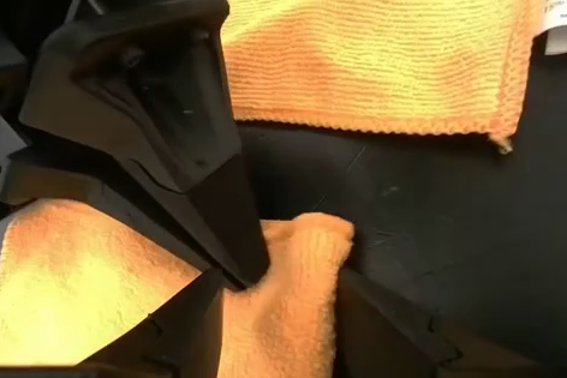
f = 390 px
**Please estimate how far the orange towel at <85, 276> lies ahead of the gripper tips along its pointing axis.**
49 millimetres

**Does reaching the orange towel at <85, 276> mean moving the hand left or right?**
Left

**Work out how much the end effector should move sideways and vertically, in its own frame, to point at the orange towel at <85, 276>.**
Left by 77 millimetres, down by 23 millimetres

